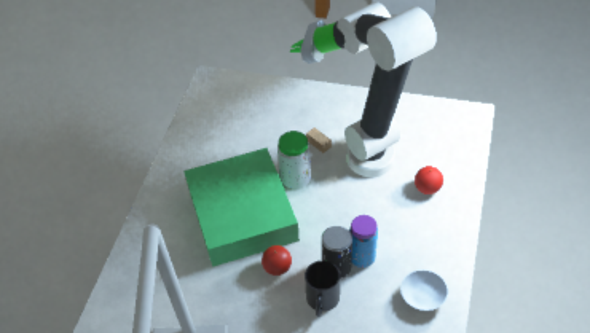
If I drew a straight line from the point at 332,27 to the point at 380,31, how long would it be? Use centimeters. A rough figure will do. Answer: 42 cm
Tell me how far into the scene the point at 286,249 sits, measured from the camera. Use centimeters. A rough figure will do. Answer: 156 cm
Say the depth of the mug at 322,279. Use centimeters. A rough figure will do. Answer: 154 cm
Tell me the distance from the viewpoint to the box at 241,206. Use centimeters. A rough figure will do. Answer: 161 cm
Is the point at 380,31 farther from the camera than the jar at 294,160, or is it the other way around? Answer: The jar at 294,160
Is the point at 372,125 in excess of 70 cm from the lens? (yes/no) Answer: Yes
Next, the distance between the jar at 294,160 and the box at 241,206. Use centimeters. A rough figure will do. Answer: 16 cm
